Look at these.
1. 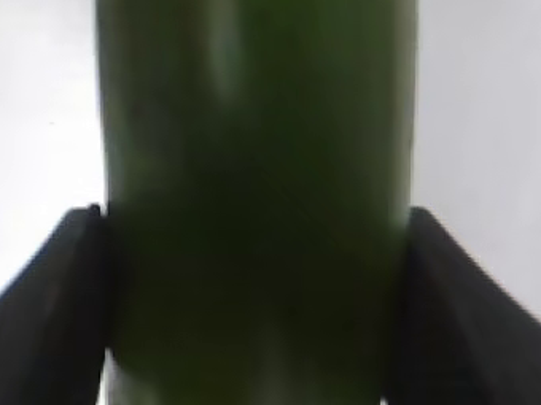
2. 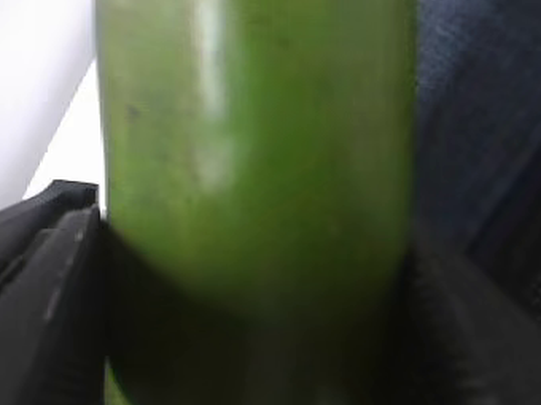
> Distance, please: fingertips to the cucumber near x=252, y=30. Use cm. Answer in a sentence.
From the fingertips, the distance to the cucumber near x=252, y=30 comes to 5.1 centimetres.
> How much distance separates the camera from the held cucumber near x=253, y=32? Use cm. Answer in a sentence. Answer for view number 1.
The image puts the held cucumber near x=253, y=32 at a depth of 8.4 centimetres.
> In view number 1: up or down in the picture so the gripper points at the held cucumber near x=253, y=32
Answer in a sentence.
To be aimed dead at the held cucumber near x=253, y=32, I should move in my camera view up.
